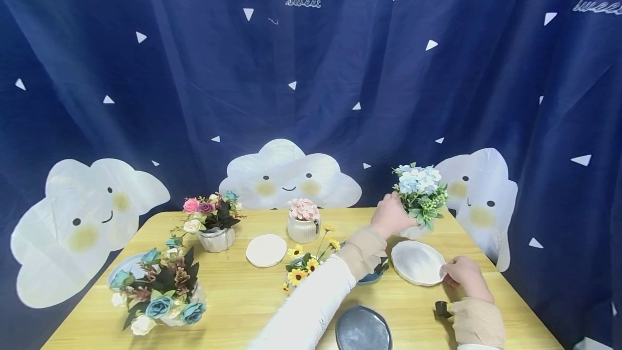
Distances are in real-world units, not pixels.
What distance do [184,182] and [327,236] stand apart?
1.636ft

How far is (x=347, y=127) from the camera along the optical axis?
626 millimetres

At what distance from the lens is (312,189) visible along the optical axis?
750mm

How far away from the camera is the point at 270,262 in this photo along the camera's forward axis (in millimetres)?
594

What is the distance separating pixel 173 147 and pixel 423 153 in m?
0.720

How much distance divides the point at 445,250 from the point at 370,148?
37.1cm

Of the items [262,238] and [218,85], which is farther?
[262,238]

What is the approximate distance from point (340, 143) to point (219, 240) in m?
0.440

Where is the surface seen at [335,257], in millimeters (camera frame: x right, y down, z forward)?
(39, 164, 406)

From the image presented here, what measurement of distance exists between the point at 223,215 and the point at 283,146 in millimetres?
264

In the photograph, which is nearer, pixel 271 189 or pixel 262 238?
pixel 262 238

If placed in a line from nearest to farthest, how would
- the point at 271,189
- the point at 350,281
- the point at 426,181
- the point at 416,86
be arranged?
the point at 350,281, the point at 426,181, the point at 416,86, the point at 271,189

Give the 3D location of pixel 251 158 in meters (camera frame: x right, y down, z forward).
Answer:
(-0.184, -0.054, 0.672)

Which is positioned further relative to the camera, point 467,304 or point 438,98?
point 438,98

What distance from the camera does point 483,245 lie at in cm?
64.9

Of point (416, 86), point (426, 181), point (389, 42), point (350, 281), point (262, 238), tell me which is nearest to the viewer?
point (350, 281)

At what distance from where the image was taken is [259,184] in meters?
0.718

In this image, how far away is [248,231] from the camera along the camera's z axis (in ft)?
2.310

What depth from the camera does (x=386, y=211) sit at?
471 millimetres

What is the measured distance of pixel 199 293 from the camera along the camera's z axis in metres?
0.475

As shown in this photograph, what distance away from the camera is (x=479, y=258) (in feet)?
1.975

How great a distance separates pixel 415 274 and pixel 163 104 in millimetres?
782

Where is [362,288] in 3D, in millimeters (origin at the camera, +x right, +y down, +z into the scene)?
(115, 297, 535)
